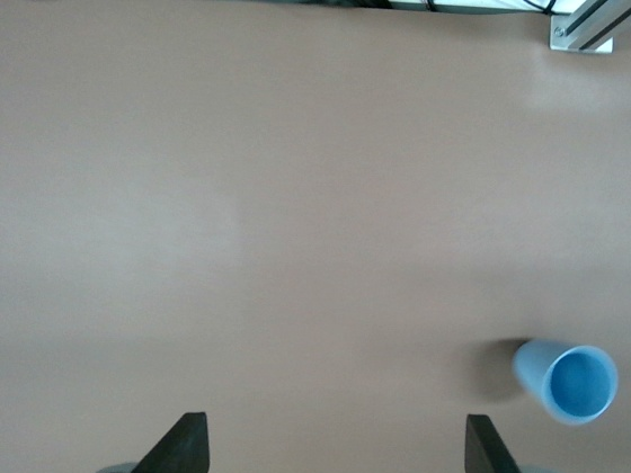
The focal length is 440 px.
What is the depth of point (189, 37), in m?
0.49
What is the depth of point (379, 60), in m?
0.51
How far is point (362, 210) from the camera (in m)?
0.52
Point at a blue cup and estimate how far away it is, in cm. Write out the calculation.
Position in the image: (571, 377)
Endpoints: (540, 400), (593, 347)
Size in the image = √((593 - 540)² + (400 - 347)²) = 75 px
Real size ≈ 7.9 cm
Distance = focal length · real size / size in the image = 440 · 7.9 / 75 = 46.3 cm
